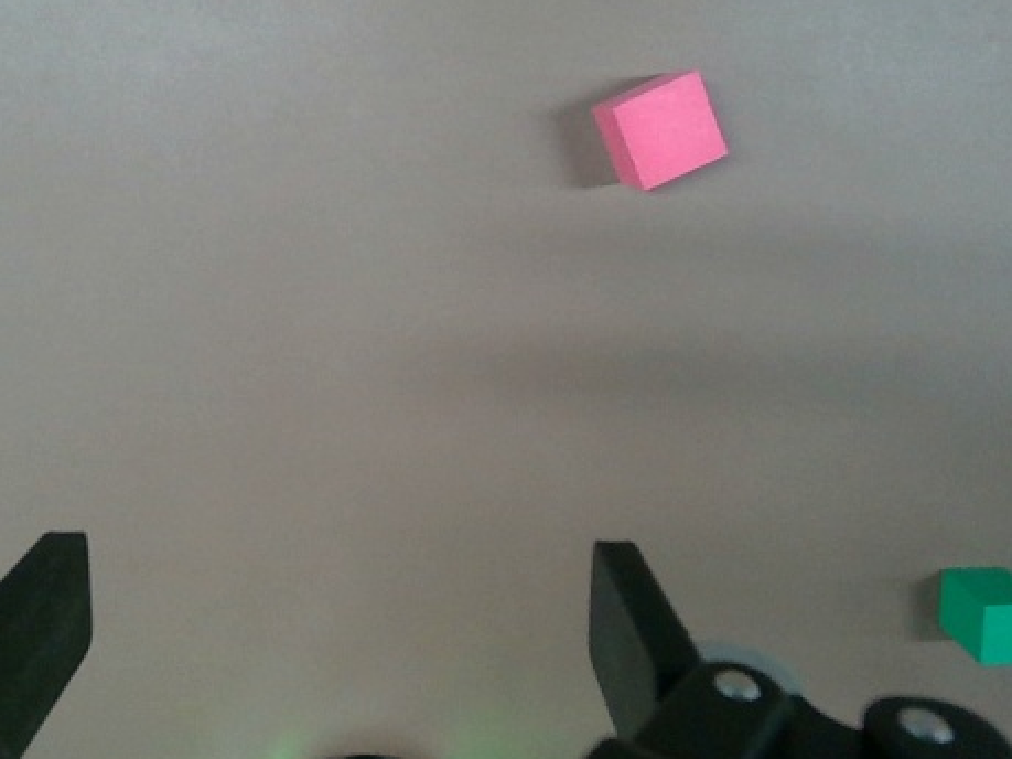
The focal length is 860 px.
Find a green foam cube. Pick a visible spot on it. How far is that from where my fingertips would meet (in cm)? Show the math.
Where the fingertips would meet: at (341, 588), depth ≈ 16.4 cm
Green foam cube: at (995, 614), depth ≈ 62.3 cm
Ahead = object depth − fingertip depth = 62.3 − 16.4 = 45.9 cm
Right of the fingertips ≈ 45.2 cm
Down from the fingertips ≈ 19.4 cm
Total distance = √(ahead² + right² + down²) = √(45.9² + 45.2² + 19.4²) = 67.3 cm
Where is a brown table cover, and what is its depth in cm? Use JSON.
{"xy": [237, 168], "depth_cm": 61.6}
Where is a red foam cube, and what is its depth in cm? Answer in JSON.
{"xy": [662, 131], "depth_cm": 55.5}
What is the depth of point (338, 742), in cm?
70.1
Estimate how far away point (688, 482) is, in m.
0.659
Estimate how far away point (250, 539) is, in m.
0.669
